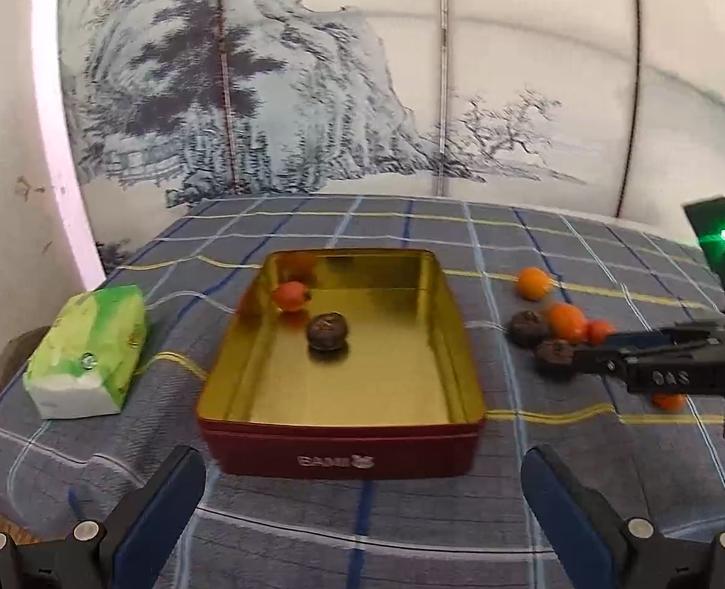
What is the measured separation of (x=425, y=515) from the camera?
19.2cm

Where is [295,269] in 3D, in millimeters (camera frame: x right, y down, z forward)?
(-72, -27, 404)

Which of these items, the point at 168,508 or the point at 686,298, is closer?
the point at 168,508

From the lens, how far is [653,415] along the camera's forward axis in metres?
0.24

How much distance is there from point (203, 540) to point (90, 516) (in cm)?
8.5

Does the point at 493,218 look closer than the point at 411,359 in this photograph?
No

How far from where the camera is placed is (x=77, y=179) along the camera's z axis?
813mm

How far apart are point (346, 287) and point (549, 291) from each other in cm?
24.3

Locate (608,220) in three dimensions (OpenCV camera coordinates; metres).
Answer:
(0.554, -0.184, 0.715)

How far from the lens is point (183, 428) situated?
240mm

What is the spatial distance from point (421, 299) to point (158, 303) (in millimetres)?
301

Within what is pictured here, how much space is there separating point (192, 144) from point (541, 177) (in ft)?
2.81

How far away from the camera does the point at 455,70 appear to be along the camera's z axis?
29.17 inches

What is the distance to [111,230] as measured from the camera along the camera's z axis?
2.984 ft

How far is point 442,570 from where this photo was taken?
0.527 ft

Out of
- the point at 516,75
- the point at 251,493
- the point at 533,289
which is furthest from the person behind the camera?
the point at 516,75

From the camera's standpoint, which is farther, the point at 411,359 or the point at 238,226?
the point at 238,226

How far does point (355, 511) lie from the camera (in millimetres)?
195

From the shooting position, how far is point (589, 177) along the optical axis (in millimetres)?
810

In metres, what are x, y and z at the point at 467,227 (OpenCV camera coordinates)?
(0.172, -0.113, 0.601)

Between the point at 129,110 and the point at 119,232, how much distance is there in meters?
0.36

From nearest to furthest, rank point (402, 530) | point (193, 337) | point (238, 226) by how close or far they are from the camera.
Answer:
point (402, 530)
point (193, 337)
point (238, 226)

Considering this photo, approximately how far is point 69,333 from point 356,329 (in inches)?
10.58
